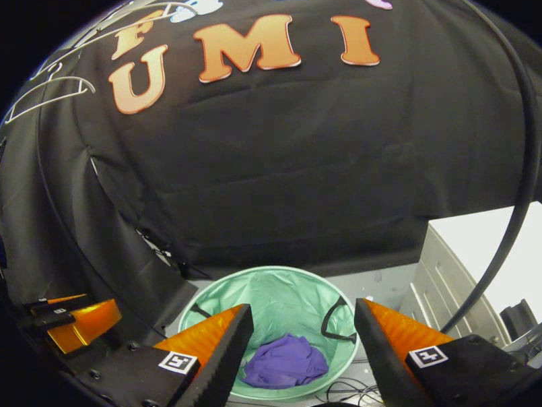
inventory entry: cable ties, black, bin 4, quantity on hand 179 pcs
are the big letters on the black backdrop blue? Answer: no, they're orange
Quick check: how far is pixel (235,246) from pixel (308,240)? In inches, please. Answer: ~14.9 in
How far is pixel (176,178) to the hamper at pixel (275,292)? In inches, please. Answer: Best guess: 26.3 in.
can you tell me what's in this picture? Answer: a gripper with orange fingers is held over a round green hamper with a purple cloth inside, in front of a black backdrop with orange letters, with a white drawer unit off to the right.
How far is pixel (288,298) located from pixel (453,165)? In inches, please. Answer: Around 38.3 in, point to point.
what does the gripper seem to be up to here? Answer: putting laundry in or taking it out
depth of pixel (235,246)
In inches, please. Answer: Pixel (235,246) sits about 43.5 in away.
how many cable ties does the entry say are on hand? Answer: the entry lists 179 pcs on hand.
